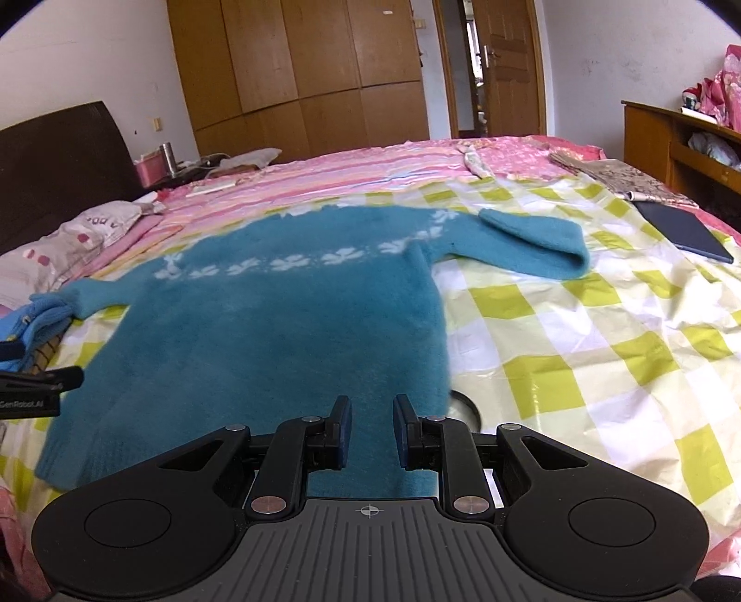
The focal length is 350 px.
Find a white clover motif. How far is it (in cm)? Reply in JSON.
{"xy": [338, 258], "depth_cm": 42.8}
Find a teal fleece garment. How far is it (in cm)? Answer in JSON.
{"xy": [279, 316], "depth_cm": 34.3}
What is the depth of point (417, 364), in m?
0.261
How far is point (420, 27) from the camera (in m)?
1.883
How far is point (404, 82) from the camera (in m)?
1.900
